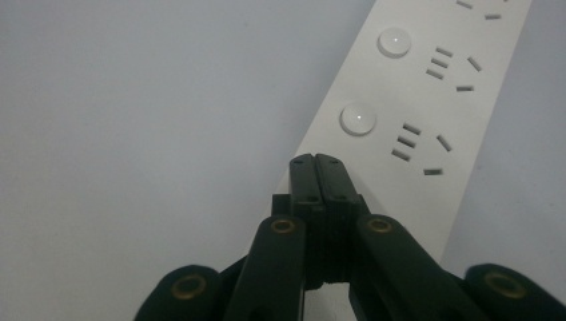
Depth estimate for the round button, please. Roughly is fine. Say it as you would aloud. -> twelve centimetres
